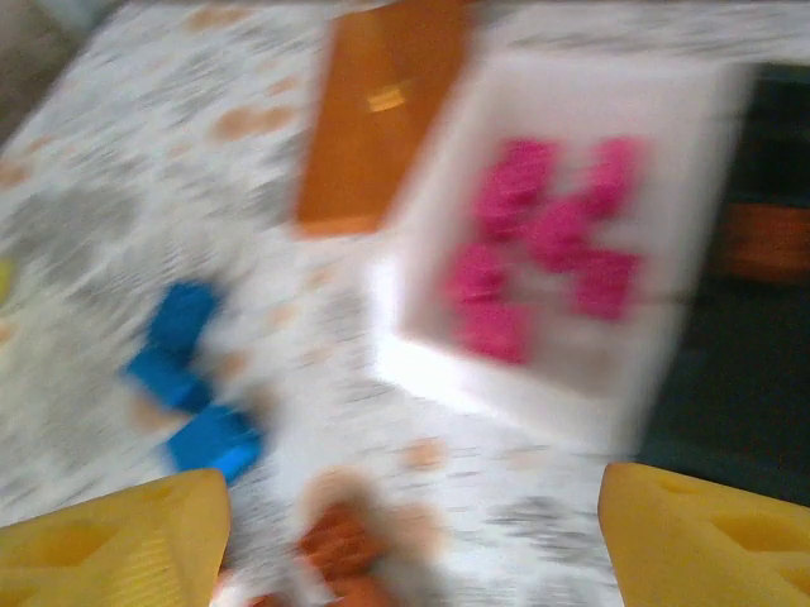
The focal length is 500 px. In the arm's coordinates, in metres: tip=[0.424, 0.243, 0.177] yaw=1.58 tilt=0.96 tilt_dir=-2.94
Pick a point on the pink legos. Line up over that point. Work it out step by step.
Pink legos: at (557, 240)
Spot straight below the gripper: (506, 536)
Gap right in the image: about 0.044 m
Gap up in the image: about 0.137 m
Image right, in the arm's axes = (cos(yaw), sin(yaw)) = (cos(1.58), sin(1.58)) = (-0.009, 1.000)
Image up, in the arm's axes = (-sin(yaw), cos(yaw)) = (-1.000, -0.009)
Move = gap right * image right + gap up * image up = 0.044 * (-0.009, 1.000) + 0.137 * (-1.000, -0.009) = (-0.137, 0.043) m
Target = tip + move = (0.424, 0.243) + (-0.137, 0.043) = (0.287, 0.286) m
Length of the move = sqrt((-0.137)^2 + 0.043^2) = 0.144 m
Lined up to begin with (within 0.02 m)? 0.144 >= 0.02, so no
